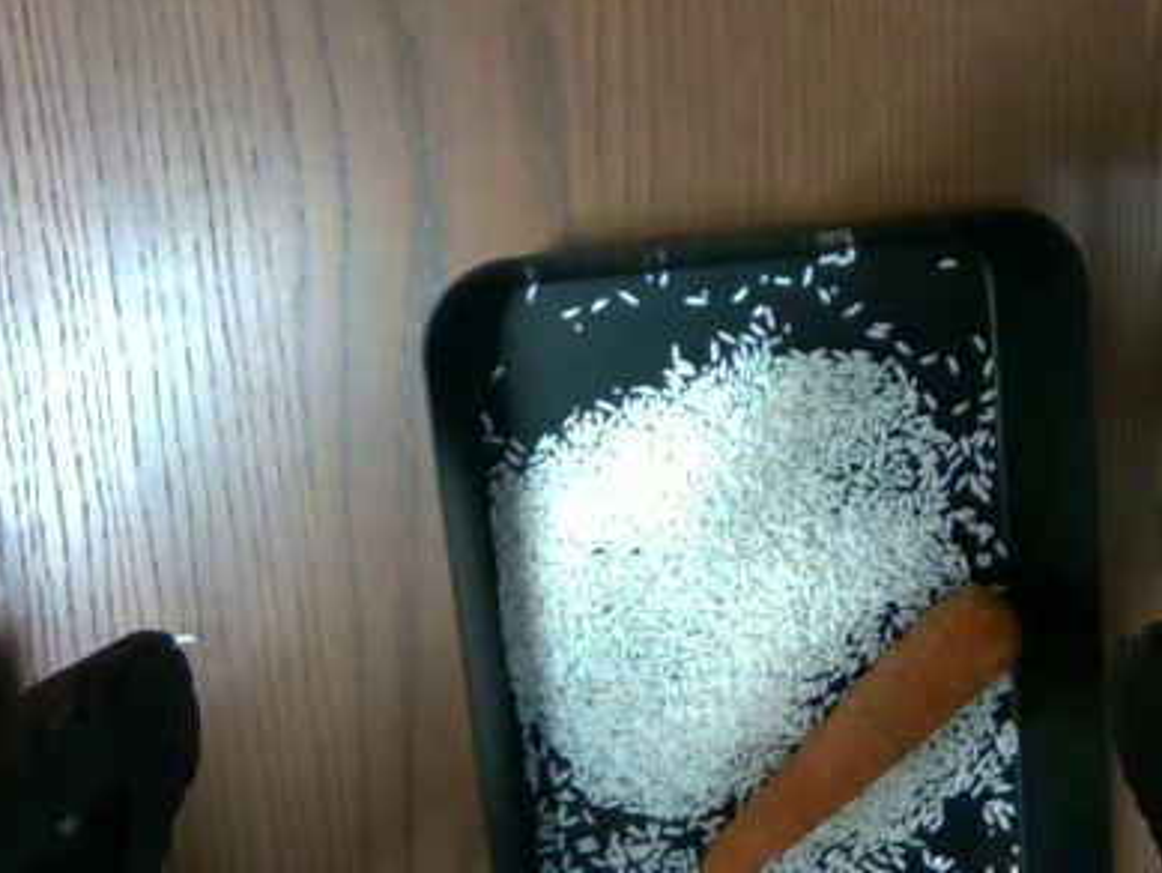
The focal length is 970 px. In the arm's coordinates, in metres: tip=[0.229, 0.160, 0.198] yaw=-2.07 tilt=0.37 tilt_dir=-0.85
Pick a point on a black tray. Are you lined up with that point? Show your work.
Black tray: at (491, 330)
Going straight down, the gripper lands at: (555, 376)
Error right in the picture ≈ -0.019 m
Error up in the picture ≈ 0.015 m
Picture right, in the arm's axes = (cos(yaw), sin(yaw)) = (cos(-2.07), sin(-2.07)) = (-0.479, -0.878)
Picture up, in the arm's axes = (-sin(yaw), cos(yaw)) = (0.878, -0.479)
Move = error right × picture right + error up × picture up = -0.019 × (-0.479, -0.878) + 0.015 × (0.878, -0.479) = (0.022, 0.009) m
Goal = tip + move = (0.229, 0.160) + (0.022, 0.009) = (0.251, 0.169) m
Distance to move = √(0.022² + 0.009²) = 0.024 m
Lined up (within 0.02 m)? 0.024 ≥ 0.02, so no
